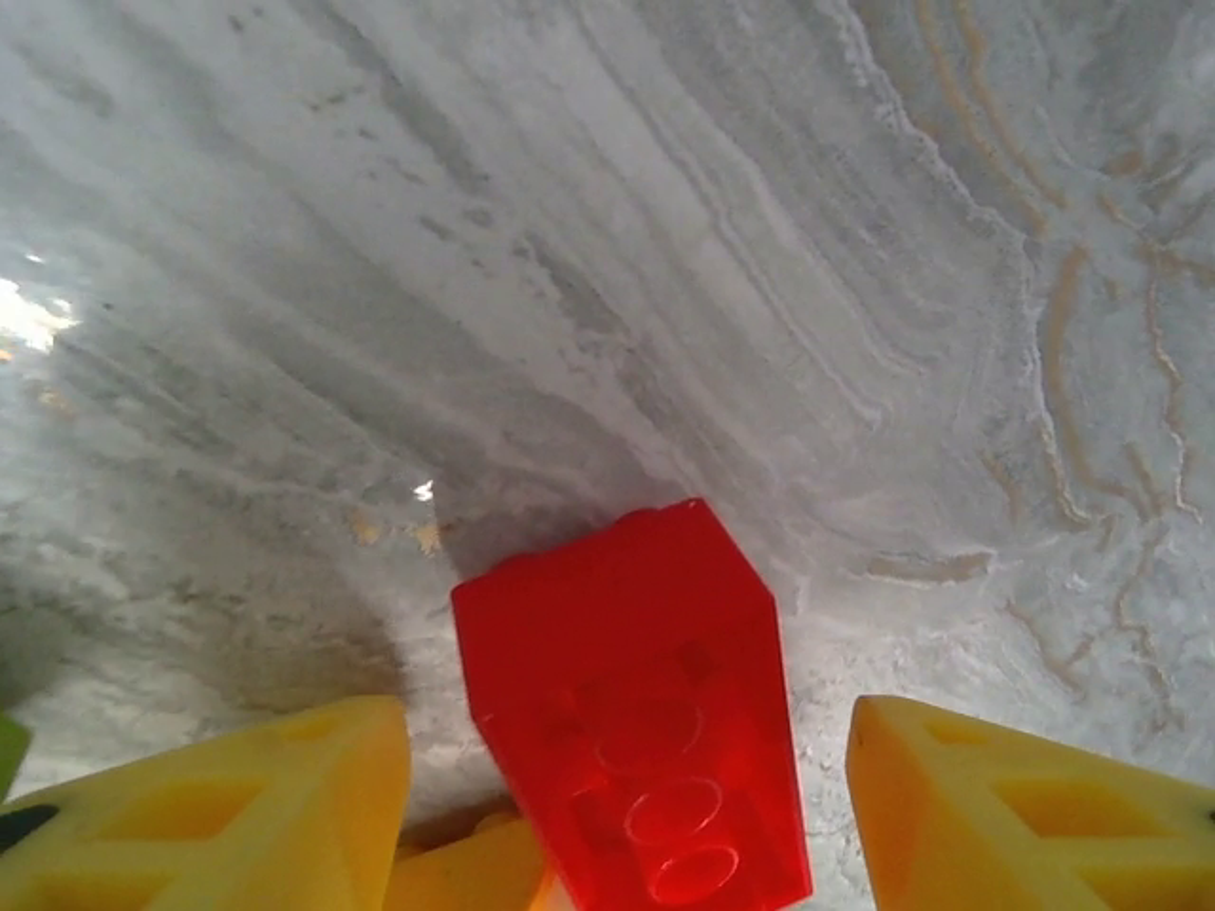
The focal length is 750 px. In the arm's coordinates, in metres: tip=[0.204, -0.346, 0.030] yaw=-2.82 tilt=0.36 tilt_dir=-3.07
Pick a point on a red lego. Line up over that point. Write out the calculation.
Red lego: pixel (636, 731)
Going straight down, the gripper lands at: (627, 736)
Offset right in the image ≈ -0.001 m
Offset up in the image ≈ 0.010 m
Image right, in the arm's axes = (cos(yaw), sin(yaw)) = (cos(-2.82), sin(-2.82)) = (-0.949, -0.316)
Image up, in the arm's axes = (-sin(yaw), cos(yaw)) = (0.316, -0.949)
Move = offset right · image right + offset up · image up = -0.001 · (-0.949, -0.316) + 0.010 · (0.316, -0.949) = (0.004, -0.009) m
Goal = tip + move = (0.204, -0.346) + (0.004, -0.009) = (0.208, -0.355) m
Length of the move = √(0.004² + (-0.009)²) = 0.010 m
Lined up before moving (within 0.02 m)? 0.010 < 0.02, so yes
